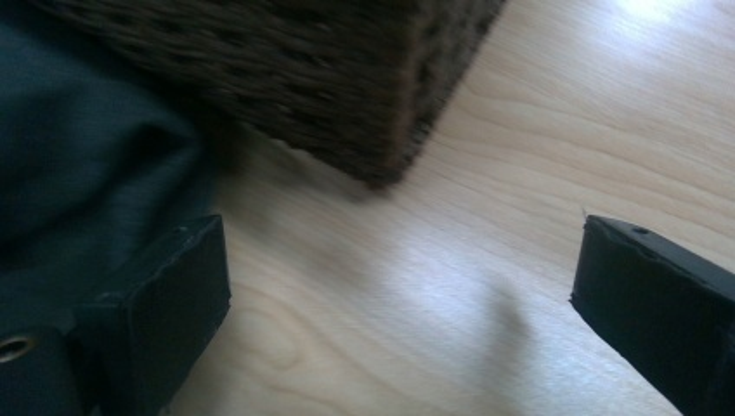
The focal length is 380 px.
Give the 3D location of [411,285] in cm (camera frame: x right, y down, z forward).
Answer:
(1.5, 2.6, 12.6)

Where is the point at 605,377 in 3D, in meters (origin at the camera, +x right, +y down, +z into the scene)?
(0.073, 0.052, 0.114)

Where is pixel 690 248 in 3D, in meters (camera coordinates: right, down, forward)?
(0.113, 0.014, 0.130)

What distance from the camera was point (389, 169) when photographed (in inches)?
4.81

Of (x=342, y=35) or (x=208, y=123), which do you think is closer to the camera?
(x=342, y=35)

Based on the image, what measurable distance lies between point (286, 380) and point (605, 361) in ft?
0.323

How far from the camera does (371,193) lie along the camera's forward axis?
13.9 centimetres

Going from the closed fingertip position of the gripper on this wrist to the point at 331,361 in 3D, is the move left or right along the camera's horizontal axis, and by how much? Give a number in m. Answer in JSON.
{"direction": "left", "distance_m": 0.020}

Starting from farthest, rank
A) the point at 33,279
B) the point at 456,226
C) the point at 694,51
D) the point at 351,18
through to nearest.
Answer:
the point at 694,51 → the point at 456,226 → the point at 33,279 → the point at 351,18

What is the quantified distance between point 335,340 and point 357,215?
43mm

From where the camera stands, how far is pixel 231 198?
0.139 meters

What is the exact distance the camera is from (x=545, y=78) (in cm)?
16.1

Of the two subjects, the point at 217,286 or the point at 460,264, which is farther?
the point at 460,264

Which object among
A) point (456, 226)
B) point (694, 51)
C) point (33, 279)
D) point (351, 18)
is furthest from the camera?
point (694, 51)

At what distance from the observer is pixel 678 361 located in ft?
0.215

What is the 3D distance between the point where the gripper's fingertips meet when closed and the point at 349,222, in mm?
27

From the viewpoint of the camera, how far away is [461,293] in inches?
4.90

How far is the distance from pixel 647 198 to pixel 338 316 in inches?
4.72

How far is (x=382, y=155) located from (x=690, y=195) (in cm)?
11.8

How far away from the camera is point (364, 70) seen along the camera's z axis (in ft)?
0.294

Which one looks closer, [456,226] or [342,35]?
[342,35]

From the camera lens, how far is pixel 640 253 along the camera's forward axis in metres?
0.072

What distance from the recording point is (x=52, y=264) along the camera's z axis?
104 mm

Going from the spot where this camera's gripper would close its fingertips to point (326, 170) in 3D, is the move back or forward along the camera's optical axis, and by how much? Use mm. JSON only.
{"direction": "forward", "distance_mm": 31}

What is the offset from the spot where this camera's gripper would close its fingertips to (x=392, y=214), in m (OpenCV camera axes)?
(0.000, -0.004, 0.024)

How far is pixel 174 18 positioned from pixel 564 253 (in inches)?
5.57
